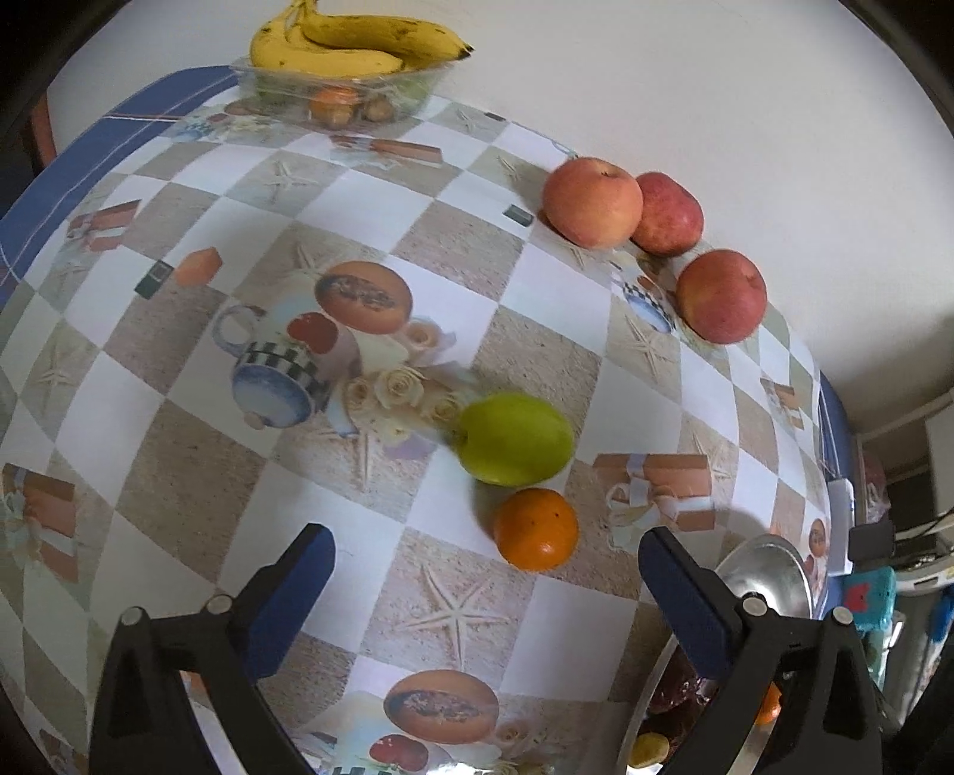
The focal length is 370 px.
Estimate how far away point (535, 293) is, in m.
0.204
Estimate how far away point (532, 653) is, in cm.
14.7
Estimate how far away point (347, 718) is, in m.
0.111
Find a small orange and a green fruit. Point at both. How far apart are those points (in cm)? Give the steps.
Small orange: pixel (535, 526), depth ≈ 13.8 cm
Green fruit: pixel (514, 440), depth ≈ 13.9 cm
Offset across the image ≈ 3.5 cm
Depth offset = 13.9 − 13.8 = 0.1 cm
Total distance = √(offset across the image² + depth offset²) = √(3.5² + 0.1²) = 3.5 cm
